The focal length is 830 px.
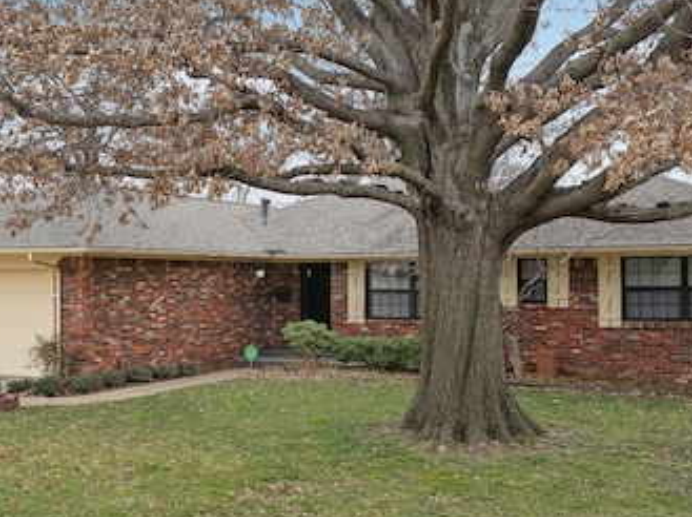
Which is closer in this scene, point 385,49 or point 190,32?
point 190,32

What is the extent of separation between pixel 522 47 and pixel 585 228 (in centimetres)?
770

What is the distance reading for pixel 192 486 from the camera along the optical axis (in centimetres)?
736

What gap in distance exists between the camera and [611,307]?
1476cm

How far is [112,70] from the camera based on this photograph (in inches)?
300

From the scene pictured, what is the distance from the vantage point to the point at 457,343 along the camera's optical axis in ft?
30.2

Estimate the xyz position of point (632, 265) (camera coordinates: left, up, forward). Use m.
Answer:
(-4.96, -0.16, 14.77)

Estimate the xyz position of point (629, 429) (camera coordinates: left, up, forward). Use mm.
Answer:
(-3461, -2108, 10200)

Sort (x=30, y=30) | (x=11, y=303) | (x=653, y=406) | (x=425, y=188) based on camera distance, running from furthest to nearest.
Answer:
1. (x=11, y=303)
2. (x=653, y=406)
3. (x=425, y=188)
4. (x=30, y=30)

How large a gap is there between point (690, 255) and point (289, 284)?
8.56 m

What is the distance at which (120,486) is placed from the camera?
7.34 m

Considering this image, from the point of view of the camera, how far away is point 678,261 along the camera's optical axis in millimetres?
14494

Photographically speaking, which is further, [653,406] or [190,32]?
[653,406]

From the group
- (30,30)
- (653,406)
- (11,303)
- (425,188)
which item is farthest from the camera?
(11,303)

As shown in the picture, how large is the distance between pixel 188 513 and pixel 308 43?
462 cm

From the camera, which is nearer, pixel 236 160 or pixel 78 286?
pixel 236 160

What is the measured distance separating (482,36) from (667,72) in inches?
135

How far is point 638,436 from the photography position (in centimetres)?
984

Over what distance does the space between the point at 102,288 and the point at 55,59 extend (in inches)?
319

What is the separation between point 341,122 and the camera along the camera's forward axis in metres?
8.73

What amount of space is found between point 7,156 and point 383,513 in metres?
5.11

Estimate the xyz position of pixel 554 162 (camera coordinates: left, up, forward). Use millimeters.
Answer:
(-2127, 966, 8765)

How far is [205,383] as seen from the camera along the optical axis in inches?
565
